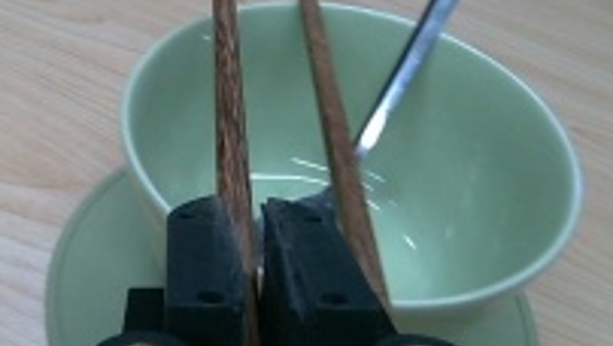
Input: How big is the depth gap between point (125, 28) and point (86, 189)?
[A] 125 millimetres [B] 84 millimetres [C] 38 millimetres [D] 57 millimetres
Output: [B] 84 millimetres
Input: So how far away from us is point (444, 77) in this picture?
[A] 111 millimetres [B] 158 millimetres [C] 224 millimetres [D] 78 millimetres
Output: [C] 224 millimetres
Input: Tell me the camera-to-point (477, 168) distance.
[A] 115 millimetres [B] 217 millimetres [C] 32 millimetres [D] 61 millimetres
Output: [B] 217 millimetres
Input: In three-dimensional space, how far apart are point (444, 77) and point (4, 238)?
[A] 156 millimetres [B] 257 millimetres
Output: [A] 156 millimetres
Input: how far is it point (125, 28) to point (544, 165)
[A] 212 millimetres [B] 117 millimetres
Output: [A] 212 millimetres
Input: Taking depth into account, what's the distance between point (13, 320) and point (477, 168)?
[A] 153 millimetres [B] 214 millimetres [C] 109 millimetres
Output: [A] 153 millimetres
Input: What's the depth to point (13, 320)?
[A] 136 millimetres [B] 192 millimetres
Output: [B] 192 millimetres
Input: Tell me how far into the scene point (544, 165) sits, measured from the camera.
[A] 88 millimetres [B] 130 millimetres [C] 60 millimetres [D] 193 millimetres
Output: [D] 193 millimetres
